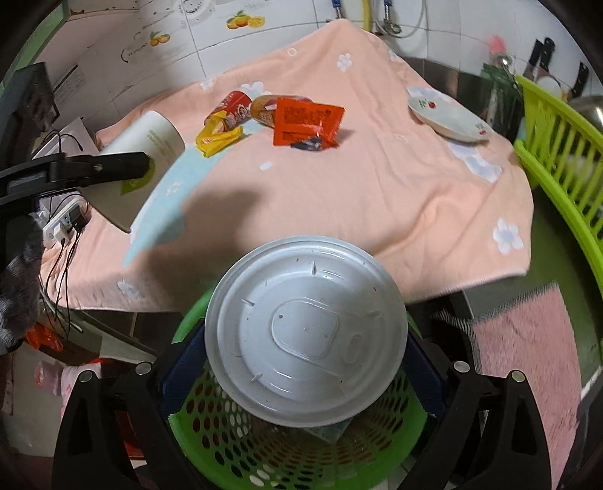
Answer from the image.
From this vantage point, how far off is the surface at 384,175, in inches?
Roughly 10.4 in.
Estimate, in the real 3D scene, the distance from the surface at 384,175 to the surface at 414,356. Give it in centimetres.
roughly 23.8 cm
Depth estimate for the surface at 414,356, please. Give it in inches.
Looks like 3.3 in.
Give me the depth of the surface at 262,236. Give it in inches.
The surface at 262,236 sits about 9.7 in away.
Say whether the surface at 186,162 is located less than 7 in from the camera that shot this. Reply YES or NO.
NO
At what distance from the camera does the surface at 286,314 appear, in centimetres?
I'd say 11.0 cm.
